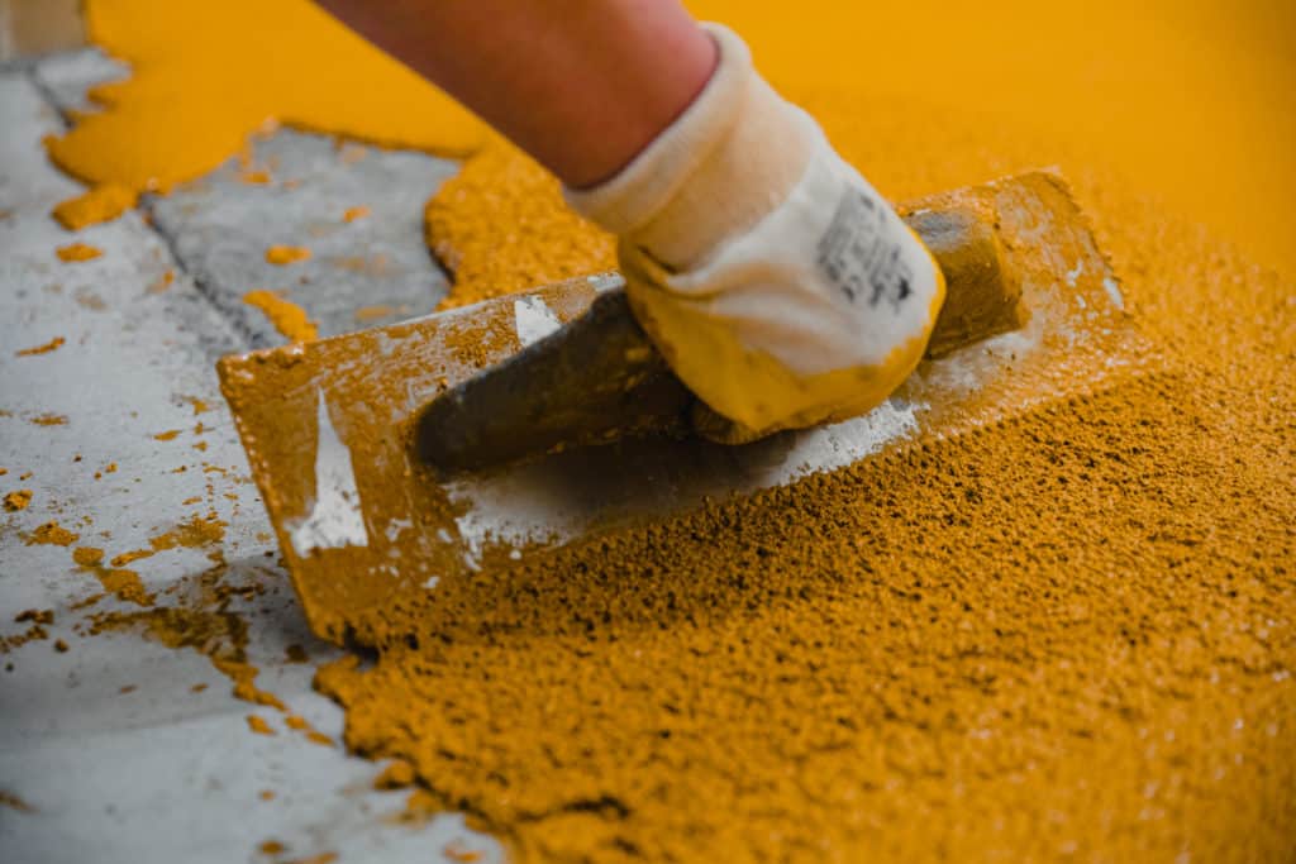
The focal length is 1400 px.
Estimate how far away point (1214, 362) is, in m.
0.566
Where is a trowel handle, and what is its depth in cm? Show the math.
Location: (558, 395)
Endpoints: (417, 442), (662, 359)
Size in pixels = √((662 - 417)² + (442 - 359)²) = 259 px
Real size ≈ 8.5 cm
Distance from the camera = focal length × real size / size in pixels = 1400 × 8.5 / 259 = 45.9 cm
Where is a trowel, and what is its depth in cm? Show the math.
Location: (619, 418)
Endpoints: (263, 495), (1119, 294)
Size in pixels = √((1119 - 263)² + (495 - 294)²) = 879 px
Real size ≈ 29.8 cm
Distance from the camera = focal length × real size / size in pixels = 1400 × 29.8 / 879 = 47.5 cm
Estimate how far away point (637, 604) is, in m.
0.456
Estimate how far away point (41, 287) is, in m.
0.652
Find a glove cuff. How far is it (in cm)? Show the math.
Location: (708, 166)
Endpoints: (625, 238), (784, 99)
Size in pixels = √((784 - 625)² + (238 - 99)²) = 211 px
Real size ≈ 6.2 cm
Distance from the camera = focal length × real size / size in pixels = 1400 × 6.2 / 211 = 41.1 cm
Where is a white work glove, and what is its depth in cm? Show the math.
Location: (765, 258)
Endpoints: (676, 122), (866, 410)
Size in pixels = √((866 - 676)² + (410 - 122)²) = 345 px
Real size ≈ 10.4 cm
Distance from the camera = focal length × real size / size in pixels = 1400 × 10.4 / 345 = 42.2 cm
